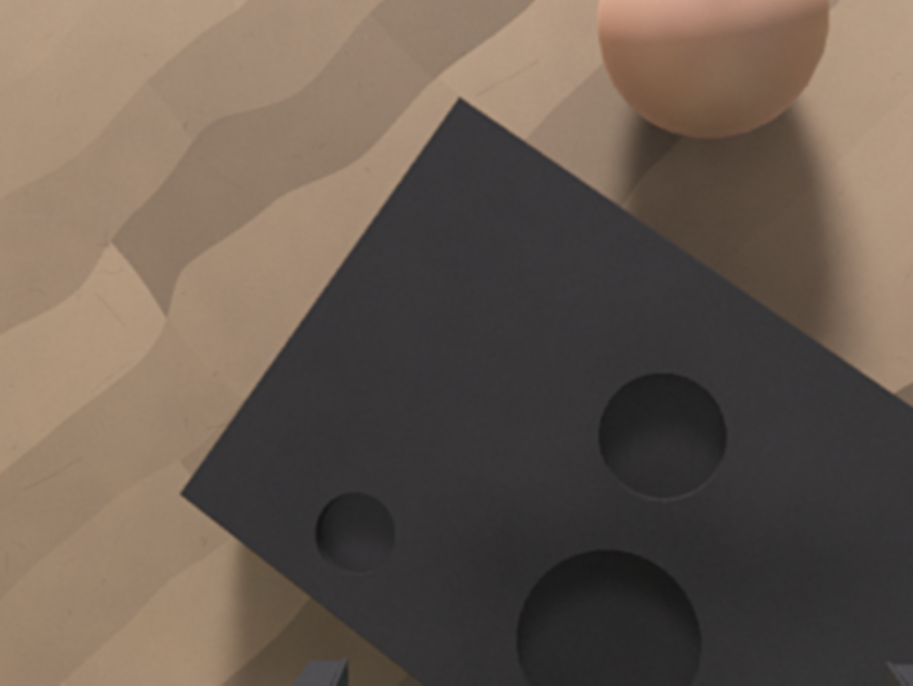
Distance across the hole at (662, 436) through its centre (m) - 0.03 meters
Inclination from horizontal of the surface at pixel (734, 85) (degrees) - 50°
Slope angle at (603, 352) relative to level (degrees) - 0°
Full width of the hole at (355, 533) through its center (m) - 0.02 meters
